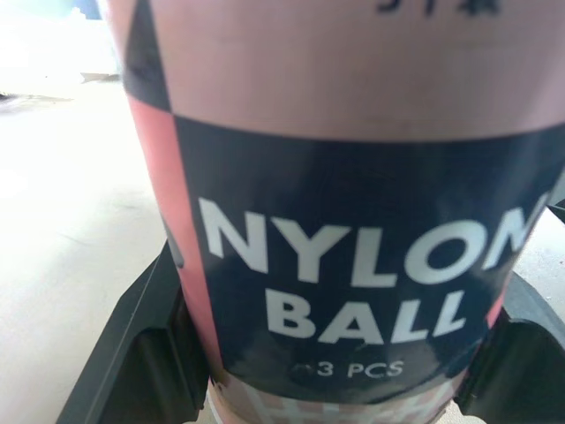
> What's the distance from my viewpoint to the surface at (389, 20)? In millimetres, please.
Roughly 34 millimetres
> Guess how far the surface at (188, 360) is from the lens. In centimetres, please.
Roughly 6.2 centimetres
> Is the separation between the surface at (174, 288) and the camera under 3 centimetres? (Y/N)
N
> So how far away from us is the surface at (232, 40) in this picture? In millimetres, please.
Roughly 38 millimetres
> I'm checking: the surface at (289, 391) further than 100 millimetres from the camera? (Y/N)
N
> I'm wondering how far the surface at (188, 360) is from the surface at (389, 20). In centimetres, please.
Roughly 6.1 centimetres
